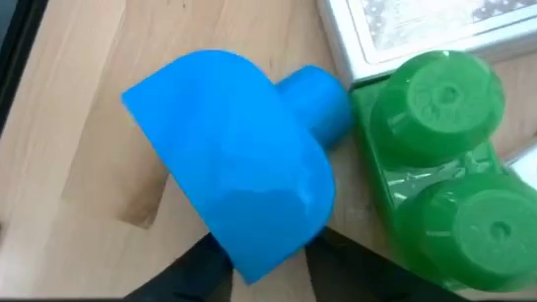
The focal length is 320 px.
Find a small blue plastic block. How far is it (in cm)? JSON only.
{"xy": [239, 129], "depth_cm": 7.9}
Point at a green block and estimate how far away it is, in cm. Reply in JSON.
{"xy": [467, 218], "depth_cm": 7.1}
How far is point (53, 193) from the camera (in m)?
0.139
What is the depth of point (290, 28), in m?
0.124
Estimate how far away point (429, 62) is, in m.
0.075
